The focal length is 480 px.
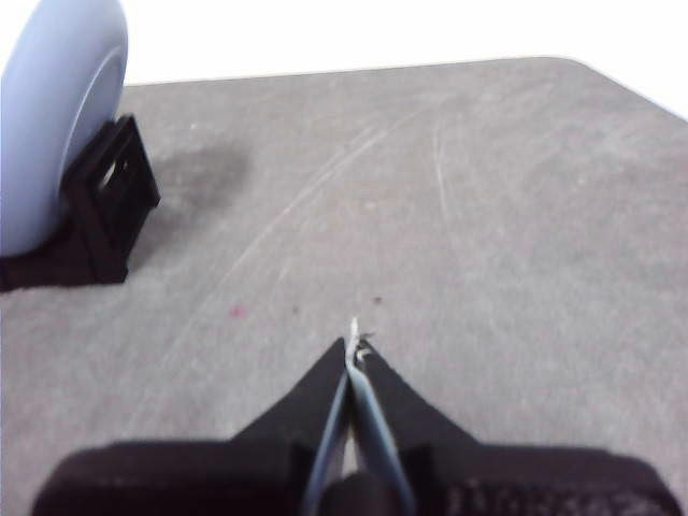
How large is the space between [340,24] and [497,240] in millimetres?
475

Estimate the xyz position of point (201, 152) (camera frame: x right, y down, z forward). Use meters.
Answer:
(-0.157, -0.109, 0.505)

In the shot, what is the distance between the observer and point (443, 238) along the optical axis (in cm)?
36.1

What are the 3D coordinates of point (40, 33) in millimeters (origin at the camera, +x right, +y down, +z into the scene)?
(-152, -109, 236)

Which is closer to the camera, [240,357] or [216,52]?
[240,357]

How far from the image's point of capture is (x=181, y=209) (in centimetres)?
41.0

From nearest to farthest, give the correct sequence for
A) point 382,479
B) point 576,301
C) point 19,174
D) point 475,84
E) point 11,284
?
point 382,479 < point 19,174 < point 576,301 < point 11,284 < point 475,84

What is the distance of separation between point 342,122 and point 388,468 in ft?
1.690

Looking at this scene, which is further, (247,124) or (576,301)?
(247,124)

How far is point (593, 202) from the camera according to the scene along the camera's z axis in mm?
392

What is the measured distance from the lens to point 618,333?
0.909 feet

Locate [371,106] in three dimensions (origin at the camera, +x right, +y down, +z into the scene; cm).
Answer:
(2.3, -18.4, 59.6)

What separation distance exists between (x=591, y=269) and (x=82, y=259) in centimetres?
33.5

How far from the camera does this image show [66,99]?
25.7 centimetres

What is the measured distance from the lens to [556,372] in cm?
25.7

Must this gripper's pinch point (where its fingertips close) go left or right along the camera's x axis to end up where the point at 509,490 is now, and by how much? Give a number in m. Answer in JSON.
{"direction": "right", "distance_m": 0.017}

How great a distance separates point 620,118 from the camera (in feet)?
1.753

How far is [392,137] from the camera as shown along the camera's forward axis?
1.704 feet

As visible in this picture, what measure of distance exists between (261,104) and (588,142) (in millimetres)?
381

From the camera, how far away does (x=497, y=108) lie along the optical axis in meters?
0.578

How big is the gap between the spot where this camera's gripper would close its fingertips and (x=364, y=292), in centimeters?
18.1

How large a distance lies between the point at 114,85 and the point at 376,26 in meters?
0.468

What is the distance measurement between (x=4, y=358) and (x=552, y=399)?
30.0cm

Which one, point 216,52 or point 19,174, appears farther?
point 216,52

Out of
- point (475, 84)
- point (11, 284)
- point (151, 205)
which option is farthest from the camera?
point (475, 84)

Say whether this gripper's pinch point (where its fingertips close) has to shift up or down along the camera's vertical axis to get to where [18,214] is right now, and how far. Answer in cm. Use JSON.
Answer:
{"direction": "up", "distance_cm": 4.9}

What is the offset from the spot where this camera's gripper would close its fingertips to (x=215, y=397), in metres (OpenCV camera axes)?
(-0.071, 0.047, 0.118)
